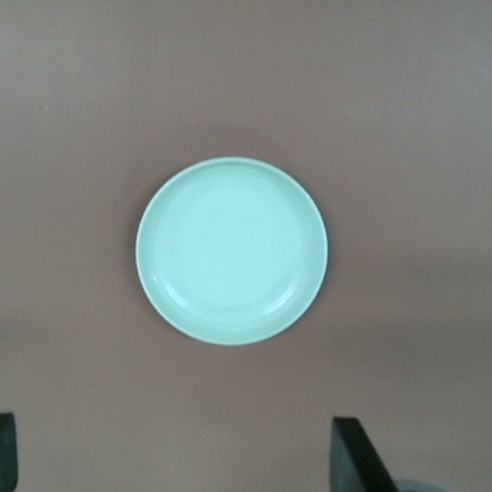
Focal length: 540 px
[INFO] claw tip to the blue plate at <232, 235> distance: 0.413 m
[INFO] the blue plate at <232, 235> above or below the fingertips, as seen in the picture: above
